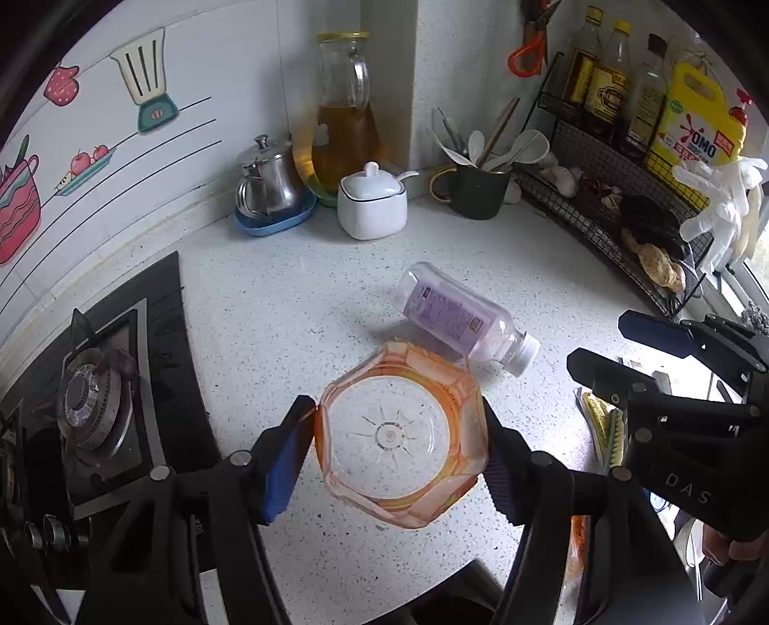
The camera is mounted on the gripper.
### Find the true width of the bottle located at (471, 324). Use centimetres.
The bottle located at (471, 324) measures 5.1 cm across.

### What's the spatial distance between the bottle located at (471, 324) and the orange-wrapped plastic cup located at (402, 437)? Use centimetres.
The direct distance between the bottle located at (471, 324) and the orange-wrapped plastic cup located at (402, 437) works out to 17.2 cm.

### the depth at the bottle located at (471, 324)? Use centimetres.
The distance between the lens and the bottle located at (471, 324) is 23.9 cm.

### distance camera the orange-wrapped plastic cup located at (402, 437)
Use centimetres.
Along the camera's viewing axis, the orange-wrapped plastic cup located at (402, 437) is 8.3 cm out.

